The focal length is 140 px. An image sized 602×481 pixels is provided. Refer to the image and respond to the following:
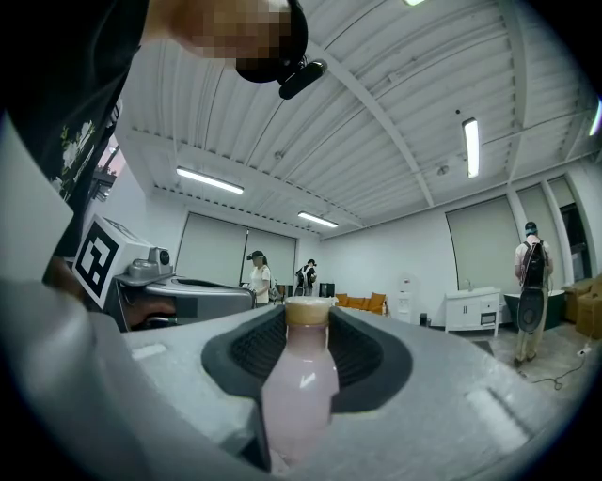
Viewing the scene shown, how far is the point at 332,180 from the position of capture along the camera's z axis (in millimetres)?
2824

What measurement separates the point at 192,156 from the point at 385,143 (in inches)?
128.04

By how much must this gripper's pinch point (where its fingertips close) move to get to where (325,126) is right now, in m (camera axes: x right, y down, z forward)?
(0.337, -1.610, 1.573)

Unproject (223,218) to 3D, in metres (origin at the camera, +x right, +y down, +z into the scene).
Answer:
(-2.532, -0.610, 4.203)

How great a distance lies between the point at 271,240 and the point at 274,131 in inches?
151.74

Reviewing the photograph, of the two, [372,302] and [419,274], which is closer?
[419,274]

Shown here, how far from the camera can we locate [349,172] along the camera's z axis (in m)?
2.536

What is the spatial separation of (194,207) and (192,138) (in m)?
2.562

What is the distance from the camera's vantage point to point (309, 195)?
10.755 feet

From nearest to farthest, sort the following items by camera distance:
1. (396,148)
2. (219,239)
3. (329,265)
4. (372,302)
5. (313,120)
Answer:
1. (313,120)
2. (396,148)
3. (372,302)
4. (219,239)
5. (329,265)

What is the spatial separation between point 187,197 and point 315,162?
385.6cm

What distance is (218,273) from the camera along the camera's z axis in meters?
4.015

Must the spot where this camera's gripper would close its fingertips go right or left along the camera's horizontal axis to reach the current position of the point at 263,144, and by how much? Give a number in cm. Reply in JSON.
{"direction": "left", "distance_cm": 61.7}

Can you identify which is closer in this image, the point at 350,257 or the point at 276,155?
the point at 276,155

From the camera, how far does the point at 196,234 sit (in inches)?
149.64

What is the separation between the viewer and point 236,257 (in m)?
4.401

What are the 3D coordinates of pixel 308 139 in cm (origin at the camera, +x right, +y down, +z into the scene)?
(10.1, -149.2, 191.3)

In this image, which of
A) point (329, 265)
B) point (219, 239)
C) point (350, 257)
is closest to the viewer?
point (219, 239)

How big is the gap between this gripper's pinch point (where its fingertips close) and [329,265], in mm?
5812

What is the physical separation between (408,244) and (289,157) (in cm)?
373.0

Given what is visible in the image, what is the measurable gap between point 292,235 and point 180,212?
3904 mm

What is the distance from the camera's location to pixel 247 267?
14.899 feet

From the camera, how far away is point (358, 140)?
1.829m

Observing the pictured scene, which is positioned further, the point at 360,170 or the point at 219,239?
the point at 219,239

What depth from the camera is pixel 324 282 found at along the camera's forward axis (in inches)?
225.81

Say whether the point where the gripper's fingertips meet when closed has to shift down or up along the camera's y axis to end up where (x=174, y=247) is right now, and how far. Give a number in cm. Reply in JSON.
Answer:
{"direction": "down", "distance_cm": 24.0}

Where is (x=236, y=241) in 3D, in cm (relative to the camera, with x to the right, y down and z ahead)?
(-219.2, 15.2, 448.8)
